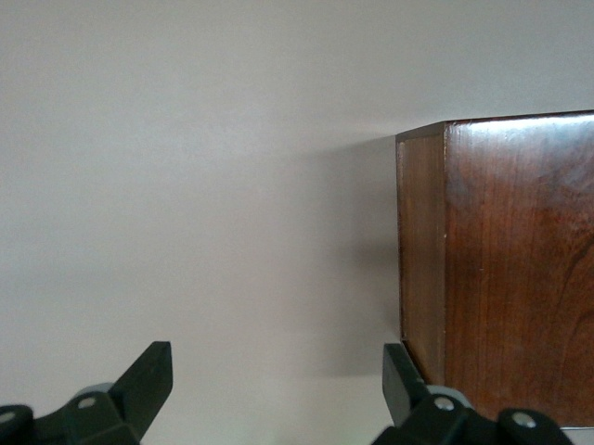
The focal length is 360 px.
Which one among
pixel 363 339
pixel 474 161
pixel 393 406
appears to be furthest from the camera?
pixel 363 339

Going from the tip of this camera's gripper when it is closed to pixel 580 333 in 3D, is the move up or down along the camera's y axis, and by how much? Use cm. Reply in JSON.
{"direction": "down", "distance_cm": 5.1}

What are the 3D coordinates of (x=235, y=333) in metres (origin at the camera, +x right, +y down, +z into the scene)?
(-0.112, 0.186, 0.625)

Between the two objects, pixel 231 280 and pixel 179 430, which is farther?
pixel 179 430

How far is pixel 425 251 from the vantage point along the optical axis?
1.437ft

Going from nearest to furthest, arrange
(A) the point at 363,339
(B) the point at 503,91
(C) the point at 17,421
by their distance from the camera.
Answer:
(C) the point at 17,421, (B) the point at 503,91, (A) the point at 363,339

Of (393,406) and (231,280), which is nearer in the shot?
(393,406)

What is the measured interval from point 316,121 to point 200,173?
0.666ft

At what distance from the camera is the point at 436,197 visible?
0.381 metres

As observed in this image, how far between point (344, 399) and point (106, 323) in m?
0.444

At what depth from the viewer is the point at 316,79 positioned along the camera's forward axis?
1.784 ft

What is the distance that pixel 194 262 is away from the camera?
604 mm

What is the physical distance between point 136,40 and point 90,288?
416 millimetres

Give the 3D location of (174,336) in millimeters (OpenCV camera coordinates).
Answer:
(-221, 193, 630)

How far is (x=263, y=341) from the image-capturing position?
625 millimetres

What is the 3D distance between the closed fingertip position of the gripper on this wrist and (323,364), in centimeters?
50.1

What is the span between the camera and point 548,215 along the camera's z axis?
357 millimetres

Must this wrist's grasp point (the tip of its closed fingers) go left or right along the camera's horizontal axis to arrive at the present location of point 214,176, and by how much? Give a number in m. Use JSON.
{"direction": "left", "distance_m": 0.126}

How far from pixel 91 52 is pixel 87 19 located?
0.151 ft

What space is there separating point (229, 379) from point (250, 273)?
20.3 centimetres

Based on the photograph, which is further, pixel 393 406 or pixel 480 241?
pixel 480 241

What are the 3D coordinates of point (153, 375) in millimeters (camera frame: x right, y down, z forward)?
(-54, 55, 132)

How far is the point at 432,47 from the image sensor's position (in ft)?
1.735

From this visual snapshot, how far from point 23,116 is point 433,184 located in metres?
0.628

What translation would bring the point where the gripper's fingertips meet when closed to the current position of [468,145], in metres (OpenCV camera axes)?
(0.174, -0.142, 0.184)

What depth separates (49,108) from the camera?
56.7 centimetres

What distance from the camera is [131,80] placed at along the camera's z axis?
0.554 m
